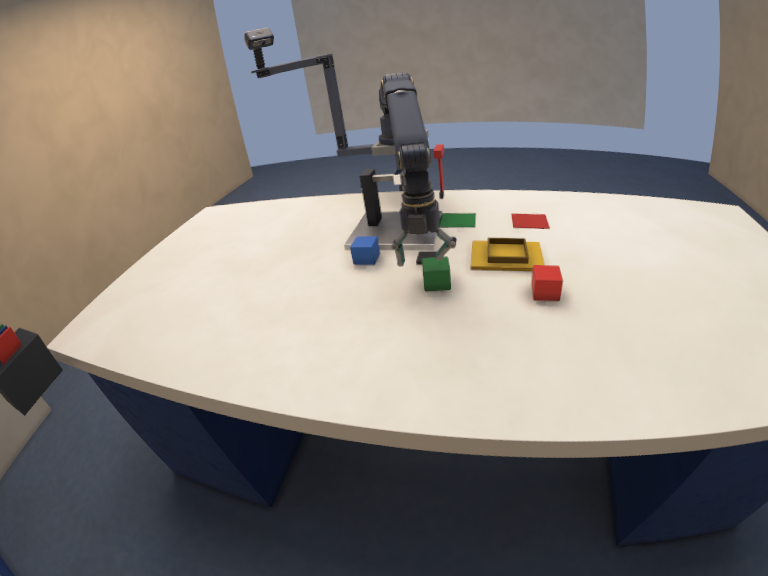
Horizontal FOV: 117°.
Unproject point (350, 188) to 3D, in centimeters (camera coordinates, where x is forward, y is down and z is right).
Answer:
(387.7, -105.0, -35.4)

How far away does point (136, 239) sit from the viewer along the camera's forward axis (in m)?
3.151

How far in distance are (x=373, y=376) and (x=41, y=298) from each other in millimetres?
3103

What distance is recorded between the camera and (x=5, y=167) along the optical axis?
169.5 cm

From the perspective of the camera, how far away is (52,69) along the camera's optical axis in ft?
6.182

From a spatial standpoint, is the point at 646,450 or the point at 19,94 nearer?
the point at 646,450

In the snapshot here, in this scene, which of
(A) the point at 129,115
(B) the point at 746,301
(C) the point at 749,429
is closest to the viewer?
(C) the point at 749,429

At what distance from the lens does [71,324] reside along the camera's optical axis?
940mm

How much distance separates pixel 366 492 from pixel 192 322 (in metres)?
0.844

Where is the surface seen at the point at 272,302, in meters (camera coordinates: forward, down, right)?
(0.882, 0.035, -0.269)

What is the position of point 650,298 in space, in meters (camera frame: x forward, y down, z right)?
(0.693, 0.023, 0.592)

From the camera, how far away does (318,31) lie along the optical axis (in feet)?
19.073

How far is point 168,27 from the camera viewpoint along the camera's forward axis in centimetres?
302.8

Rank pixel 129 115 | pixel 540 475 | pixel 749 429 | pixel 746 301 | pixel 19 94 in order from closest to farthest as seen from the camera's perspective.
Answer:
pixel 749 429 < pixel 746 301 < pixel 540 475 < pixel 19 94 < pixel 129 115

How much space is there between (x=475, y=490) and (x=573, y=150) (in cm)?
456.6

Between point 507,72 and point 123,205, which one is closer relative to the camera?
point 123,205

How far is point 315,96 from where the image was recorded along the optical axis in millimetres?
6610

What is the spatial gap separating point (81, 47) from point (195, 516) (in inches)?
146.85

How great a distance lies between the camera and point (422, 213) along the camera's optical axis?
2.281ft

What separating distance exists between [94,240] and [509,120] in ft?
21.201

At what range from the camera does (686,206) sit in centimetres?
103.7

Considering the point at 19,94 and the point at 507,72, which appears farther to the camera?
the point at 507,72

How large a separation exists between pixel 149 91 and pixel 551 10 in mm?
6102
